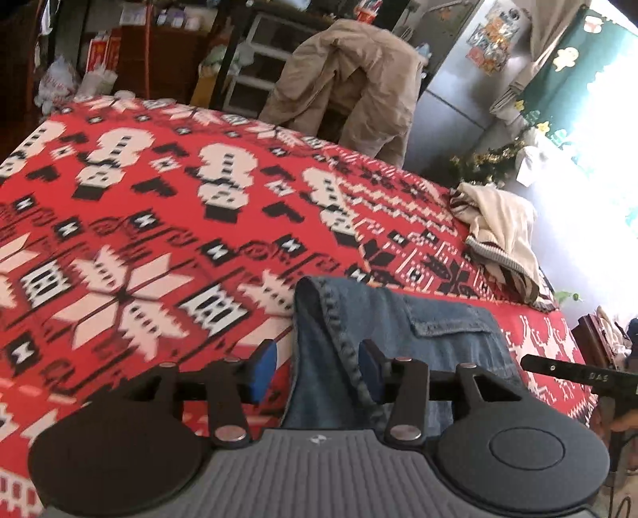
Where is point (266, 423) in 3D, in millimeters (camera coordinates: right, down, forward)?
(-31, 87, 159)

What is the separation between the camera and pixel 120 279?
6.76 inches

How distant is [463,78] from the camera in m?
1.180

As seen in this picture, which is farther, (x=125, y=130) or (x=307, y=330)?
(x=125, y=130)

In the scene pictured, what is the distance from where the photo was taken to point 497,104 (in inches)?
45.29

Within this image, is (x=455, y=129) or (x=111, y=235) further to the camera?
(x=455, y=129)

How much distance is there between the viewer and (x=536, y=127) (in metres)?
1.001

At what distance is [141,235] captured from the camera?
7.92 inches

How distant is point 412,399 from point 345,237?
9.86 inches

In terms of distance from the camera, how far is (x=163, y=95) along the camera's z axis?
3.931 ft

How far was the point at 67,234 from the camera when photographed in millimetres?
168

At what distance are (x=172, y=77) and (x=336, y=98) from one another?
3.015 feet

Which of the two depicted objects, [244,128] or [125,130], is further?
[244,128]

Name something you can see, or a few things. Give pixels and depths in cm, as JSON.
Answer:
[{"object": "crumpled cream sweater", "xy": [503, 235], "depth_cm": 44.0}, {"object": "folded denim garment", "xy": [399, 339], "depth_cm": 20.8}, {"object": "red patterned worktop", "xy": [160, 223], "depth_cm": 21.7}, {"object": "beige coat", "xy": [351, 80], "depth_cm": 87.1}]

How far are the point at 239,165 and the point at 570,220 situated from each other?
1.455 meters

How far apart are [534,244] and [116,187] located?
1.607 m

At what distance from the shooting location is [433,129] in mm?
1427

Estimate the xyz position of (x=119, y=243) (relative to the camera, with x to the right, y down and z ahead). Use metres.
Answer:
(-0.152, -0.026, 0.187)
